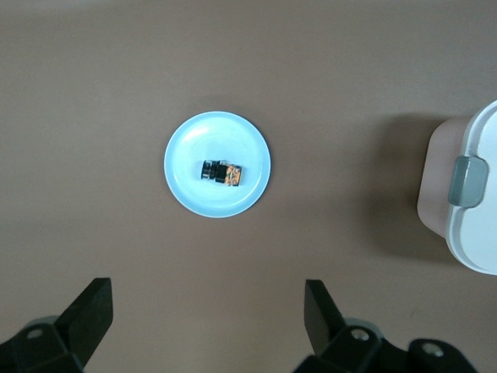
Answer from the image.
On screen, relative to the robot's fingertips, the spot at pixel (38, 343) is lower.
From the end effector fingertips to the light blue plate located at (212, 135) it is 43.1 cm.
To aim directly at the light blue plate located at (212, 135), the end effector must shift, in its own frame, up.
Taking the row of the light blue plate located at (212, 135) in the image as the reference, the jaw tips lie below it.
